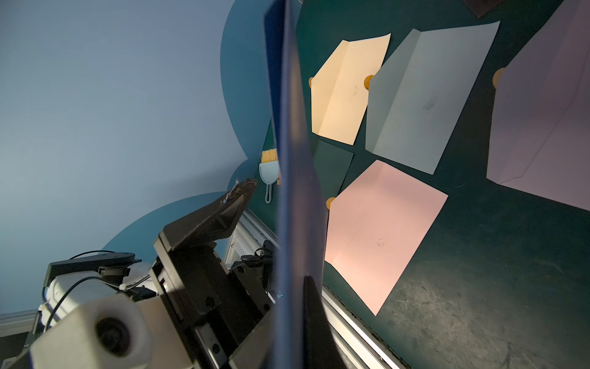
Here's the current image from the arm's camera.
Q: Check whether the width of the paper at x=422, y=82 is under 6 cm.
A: No.
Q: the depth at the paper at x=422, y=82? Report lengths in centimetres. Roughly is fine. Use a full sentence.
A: Relative to the camera, the paper at x=422, y=82 sits at a depth of 36 cm.
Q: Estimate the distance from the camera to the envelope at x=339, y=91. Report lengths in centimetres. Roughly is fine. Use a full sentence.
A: From the lens, the envelope at x=339, y=91 is about 50 cm away.
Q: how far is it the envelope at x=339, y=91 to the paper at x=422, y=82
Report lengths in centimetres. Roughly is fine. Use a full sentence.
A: Going straight from the envelope at x=339, y=91 to the paper at x=422, y=82 covers 18 cm.
